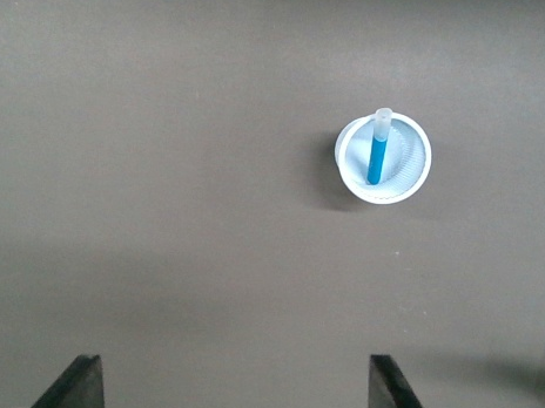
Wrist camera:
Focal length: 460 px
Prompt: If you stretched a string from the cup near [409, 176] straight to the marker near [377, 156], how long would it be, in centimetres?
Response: 4.0 cm

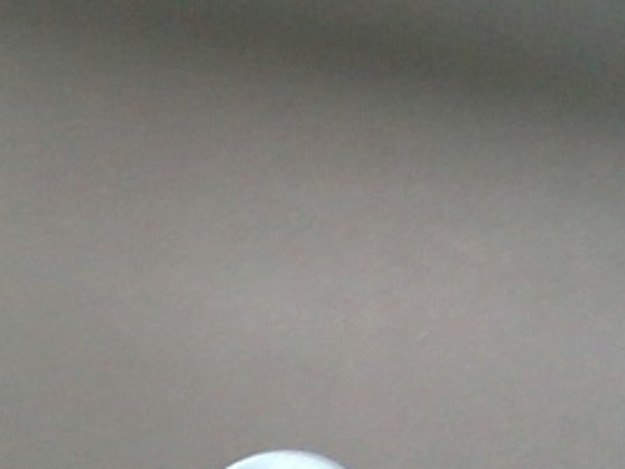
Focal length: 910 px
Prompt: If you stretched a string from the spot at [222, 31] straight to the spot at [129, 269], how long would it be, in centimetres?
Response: 10.3 cm

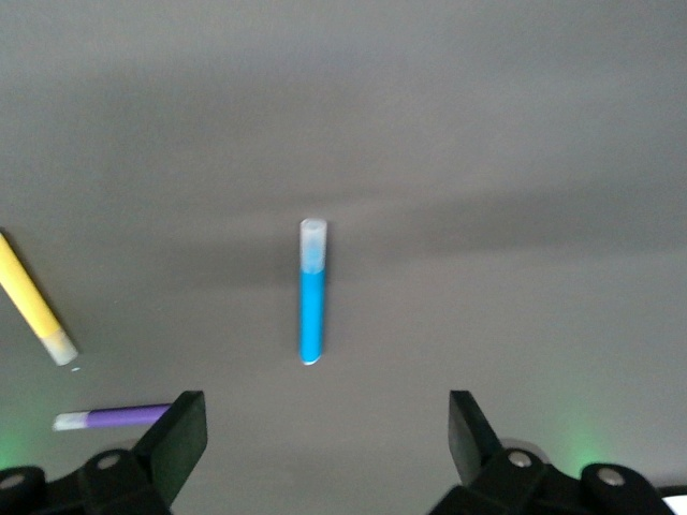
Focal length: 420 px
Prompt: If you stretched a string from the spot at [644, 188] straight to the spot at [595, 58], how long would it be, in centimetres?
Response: 8.8 cm

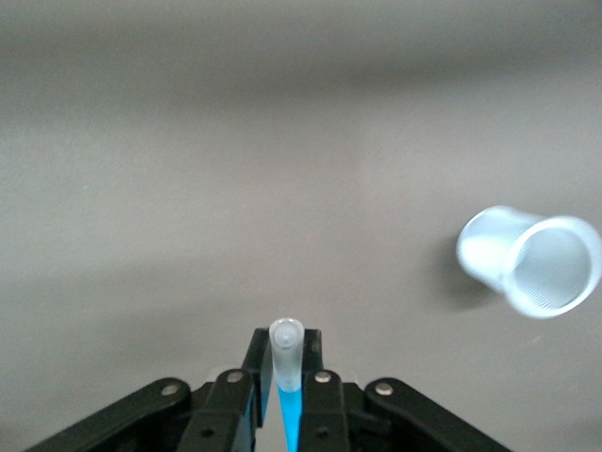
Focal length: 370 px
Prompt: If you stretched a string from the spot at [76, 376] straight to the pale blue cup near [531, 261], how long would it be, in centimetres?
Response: 52.3 cm

